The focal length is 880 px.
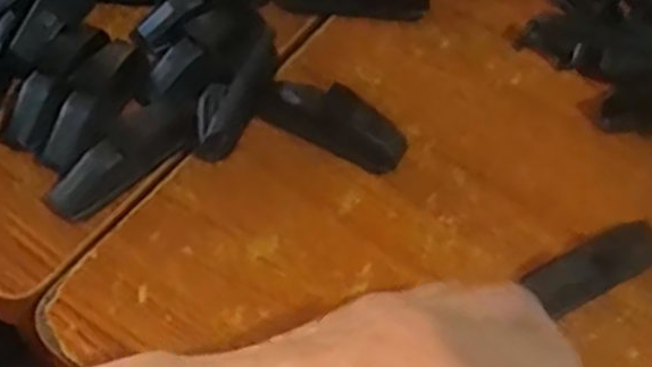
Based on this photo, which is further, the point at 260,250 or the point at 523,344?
the point at 260,250

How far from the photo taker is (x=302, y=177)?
0.40 meters

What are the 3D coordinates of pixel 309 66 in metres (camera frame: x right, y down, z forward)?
(-0.008, -0.058, 0.437)

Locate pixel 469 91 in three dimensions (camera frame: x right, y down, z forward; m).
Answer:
(0.071, -0.045, 0.436)

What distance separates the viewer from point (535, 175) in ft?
1.36

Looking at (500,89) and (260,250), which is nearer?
(260,250)

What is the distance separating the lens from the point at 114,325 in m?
0.35

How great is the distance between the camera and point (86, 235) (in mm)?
371

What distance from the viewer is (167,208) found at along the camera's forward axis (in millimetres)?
382

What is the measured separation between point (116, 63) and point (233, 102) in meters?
0.06

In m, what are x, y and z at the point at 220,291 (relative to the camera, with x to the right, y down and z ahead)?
(-0.043, 0.045, 0.362)

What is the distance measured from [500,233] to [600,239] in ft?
0.14

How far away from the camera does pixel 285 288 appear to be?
0.37 m

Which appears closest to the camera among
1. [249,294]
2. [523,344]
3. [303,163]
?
[523,344]

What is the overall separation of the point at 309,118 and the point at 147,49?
9.2cm

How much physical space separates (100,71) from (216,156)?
0.07m

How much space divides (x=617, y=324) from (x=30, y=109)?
0.885 feet

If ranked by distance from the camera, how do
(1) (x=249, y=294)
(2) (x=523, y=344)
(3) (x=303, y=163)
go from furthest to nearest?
(3) (x=303, y=163) → (1) (x=249, y=294) → (2) (x=523, y=344)

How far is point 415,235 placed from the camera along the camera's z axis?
38.7 cm

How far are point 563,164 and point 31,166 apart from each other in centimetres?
24.6

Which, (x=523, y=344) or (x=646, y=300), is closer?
(x=523, y=344)

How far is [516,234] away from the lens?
39.3 cm

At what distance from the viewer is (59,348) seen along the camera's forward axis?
344 mm
